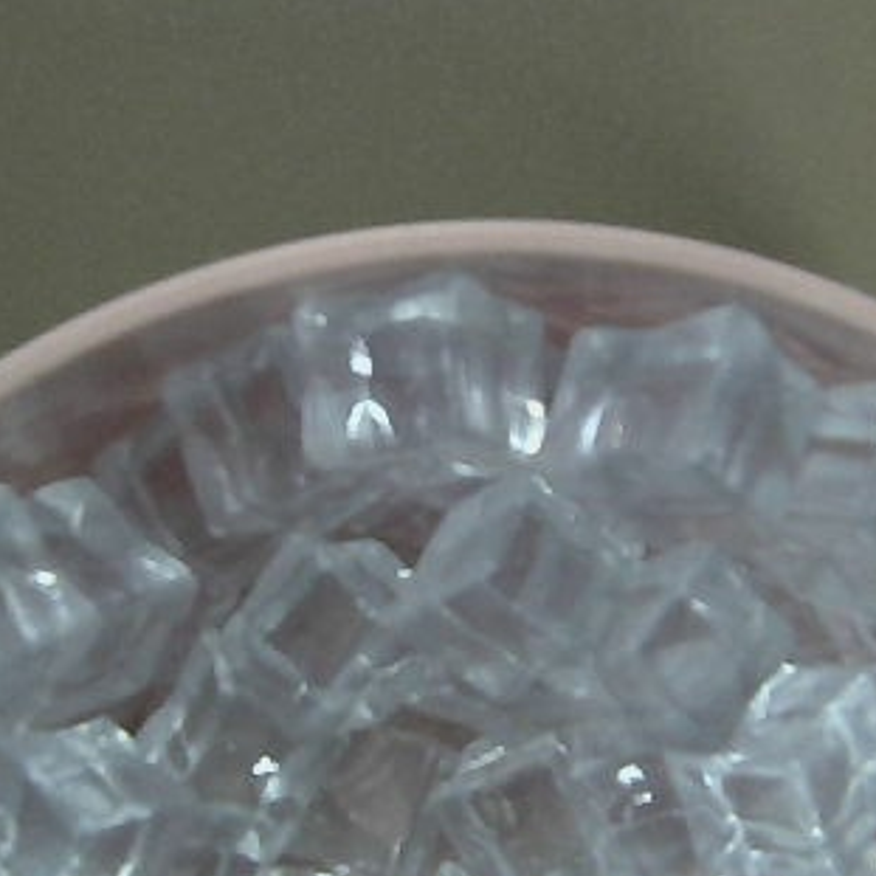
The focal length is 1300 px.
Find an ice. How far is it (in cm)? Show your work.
Position in the image: (429, 367)
Edge pixels: (306, 385), (545, 366)
Size in pixels = sqrt((545 - 306)^2 + (385 - 366)^2) = 240 px
Actual size: about 2.9 cm
Depth = focal length * actual size / size in pixels = 1300 * 2.9 / 240 = 15.7 cm
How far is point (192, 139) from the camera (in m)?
0.23
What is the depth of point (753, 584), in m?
0.17
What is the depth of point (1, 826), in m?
0.17
